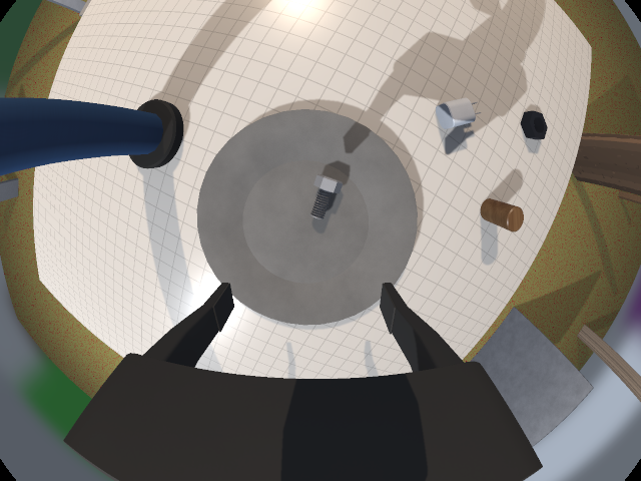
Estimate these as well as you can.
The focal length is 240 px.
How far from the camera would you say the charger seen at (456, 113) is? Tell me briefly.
About 204 mm from the camera.

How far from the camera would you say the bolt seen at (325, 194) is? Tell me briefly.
About 246 mm from the camera.

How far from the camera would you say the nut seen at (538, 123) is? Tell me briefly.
About 216 mm from the camera.

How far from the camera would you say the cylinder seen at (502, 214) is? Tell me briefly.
About 222 mm from the camera.

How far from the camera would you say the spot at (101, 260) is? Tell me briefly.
About 301 mm from the camera.

